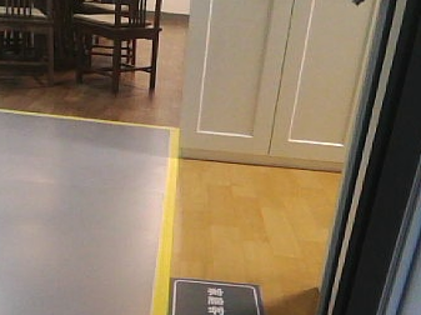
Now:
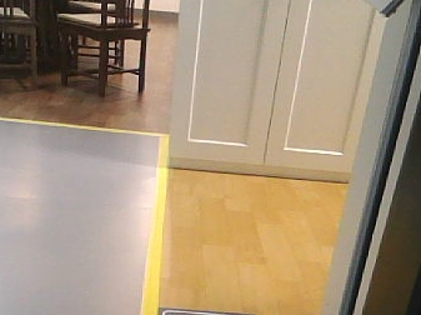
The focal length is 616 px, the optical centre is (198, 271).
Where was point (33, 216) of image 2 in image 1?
[54, 199]
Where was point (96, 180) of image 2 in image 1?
[111, 168]
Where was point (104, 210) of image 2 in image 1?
[119, 194]
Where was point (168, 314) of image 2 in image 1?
[179, 283]
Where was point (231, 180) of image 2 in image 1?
[238, 170]
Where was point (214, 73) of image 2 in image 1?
[222, 68]
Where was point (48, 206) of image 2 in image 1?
[67, 191]
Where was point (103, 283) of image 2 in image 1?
[119, 256]
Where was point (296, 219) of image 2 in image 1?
[298, 204]
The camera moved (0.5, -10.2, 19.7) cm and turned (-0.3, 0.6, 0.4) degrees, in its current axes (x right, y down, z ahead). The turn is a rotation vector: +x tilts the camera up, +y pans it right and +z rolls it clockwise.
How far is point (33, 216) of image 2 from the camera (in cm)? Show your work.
Same point in image 1: (54, 199)
Lens distortion: small
Without the rotation = (54, 199) rotated by (0.3, -0.6, -0.4) degrees = (47, 197)
Shift in y = 197 - 216 = -19 px
Pixels from centre = 197 - 271 = -74 px
Depth = (focal length * move down - pixels from centre * move ahead) / shift = (616 * (-10.2) - (-74) * 19.7) / (-19) = (-6283.2 - (-1457.8)) / (-19) = -4825.4 / (-19) = 254.0 cm
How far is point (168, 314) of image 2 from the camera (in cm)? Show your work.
Same point in image 1: (179, 283)
Lens distortion: small
Without the rotation = (179, 283) rotated by (0.3, -0.6, -0.4) degrees = (173, 280)
Shift in y = 280 - 314 = -34 px
Pixels from centre = 280 - 271 = 9 px
Depth = (focal length * move down - pixels from centre * move ahead) / shift = (616 * (-10.2) - 9 * 19.7) / (-34) = (-6283.2 - 177.3) / (-34) = -6460.5 / (-34) = 190.0 cm
